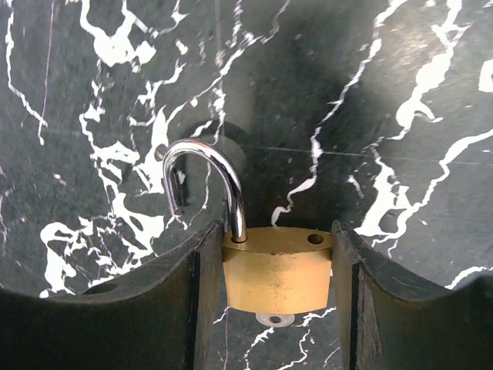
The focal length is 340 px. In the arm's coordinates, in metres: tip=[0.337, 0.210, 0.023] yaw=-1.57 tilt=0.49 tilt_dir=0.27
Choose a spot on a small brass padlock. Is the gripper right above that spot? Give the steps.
Small brass padlock: pixel (275, 257)
Going straight down, the gripper lands at: (278, 227)
Gap right in the picture ≈ 0.002 m
Gap up in the picture ≈ -0.005 m
Picture right, in the arm's axes = (cos(yaw), sin(yaw)) = (cos(-1.57), sin(-1.57)) = (0.001, -1.000)
Picture up, in the arm's axes = (-sin(yaw), cos(yaw)) = (1.000, 0.001)
Move = gap right × picture right + gap up × picture up = 0.002 × (0.001, -1.000) + (-0.005) × (1.000, 0.001) = (-0.005, -0.002) m
Goal = tip + move = (0.337, 0.210) + (-0.005, -0.002) = (0.332, 0.208) m
Length of the move = √((-0.005)² + (-0.002)²) = 0.005 m
Lined up (within 0.02 m)? 0.005 < 0.02, so yes
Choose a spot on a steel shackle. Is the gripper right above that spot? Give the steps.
Steel shackle: pixel (185, 146)
Going straight down, the gripper lands at: (278, 227)
Gap right in the picture ≈ -0.036 m
Gap up in the picture ≈ 0.037 m
Picture right, in the arm's axes = (cos(yaw), sin(yaw)) = (cos(-1.57), sin(-1.57)) = (0.001, -1.000)
Picture up, in the arm's axes = (-sin(yaw), cos(yaw)) = (1.000, 0.001)
Move = gap right × picture right + gap up × picture up = -0.036 × (0.001, -1.000) + 0.037 × (1.000, 0.001) = (0.037, 0.036) m
Goal = tip + move = (0.337, 0.210) + (0.037, 0.036) = (0.374, 0.246) m
Length of the move = √(0.037² + 0.036²) = 0.052 m
Lined up (within 0.02 m)? 0.052 ≥ 0.02, so no
